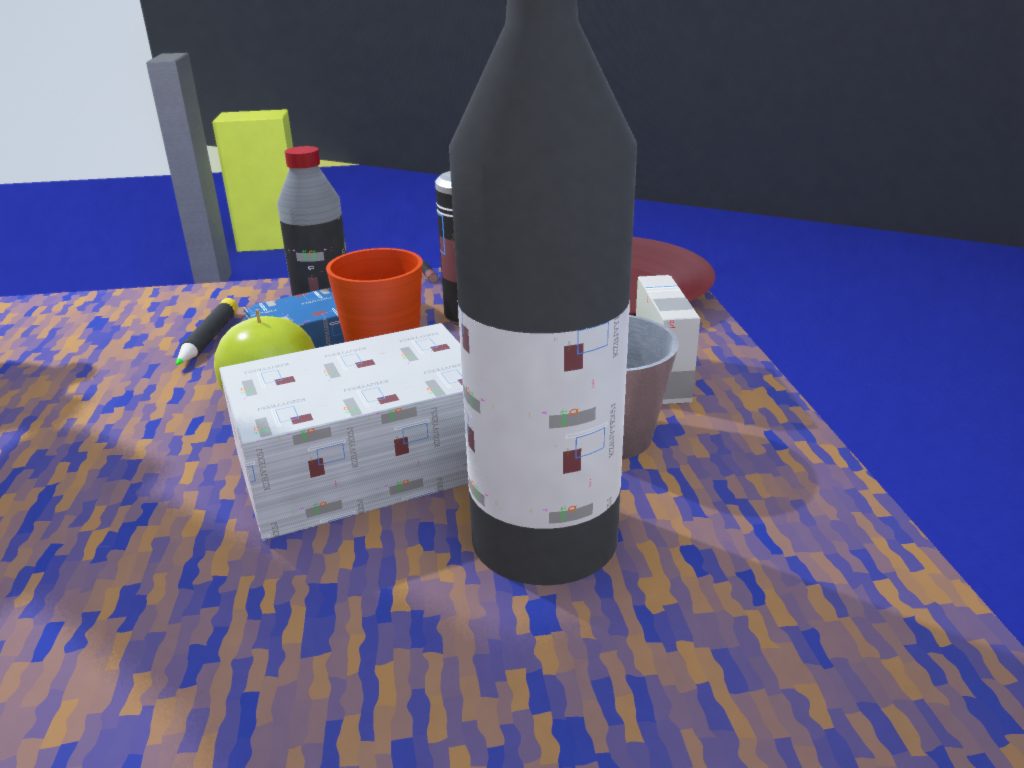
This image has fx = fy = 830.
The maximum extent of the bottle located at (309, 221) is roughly 128 millimetres.
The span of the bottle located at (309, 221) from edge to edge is 56 millimetres.
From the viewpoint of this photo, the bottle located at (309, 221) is 753 millimetres away.
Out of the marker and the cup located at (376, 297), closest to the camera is the cup.
